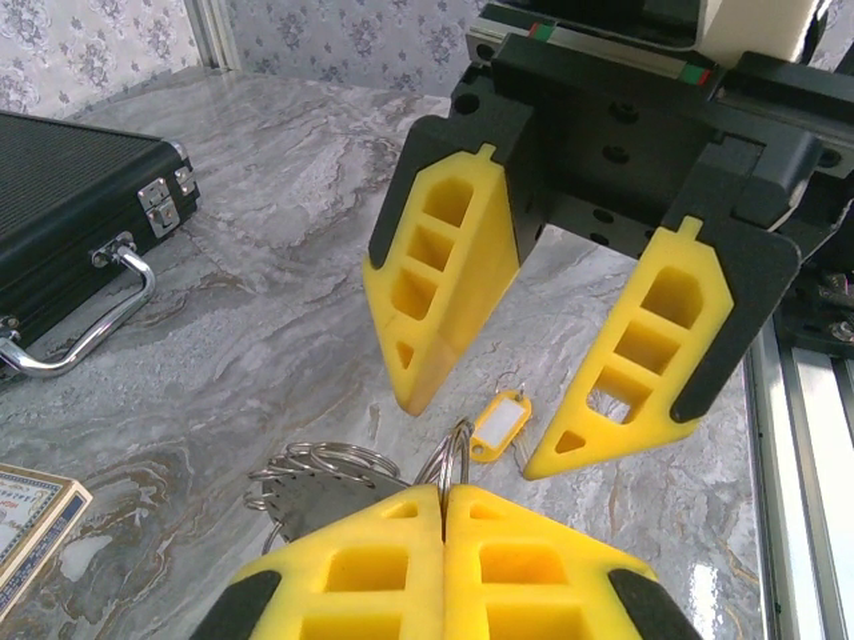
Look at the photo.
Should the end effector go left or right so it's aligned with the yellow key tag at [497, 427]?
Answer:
Right.
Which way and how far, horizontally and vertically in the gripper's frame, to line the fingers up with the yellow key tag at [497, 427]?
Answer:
Right by 1.2 inches / down by 4.0 inches.
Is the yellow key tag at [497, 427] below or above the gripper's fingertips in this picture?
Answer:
Above.
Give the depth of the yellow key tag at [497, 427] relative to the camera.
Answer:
11.2 inches.
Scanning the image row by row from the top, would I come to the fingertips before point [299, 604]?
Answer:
Yes.
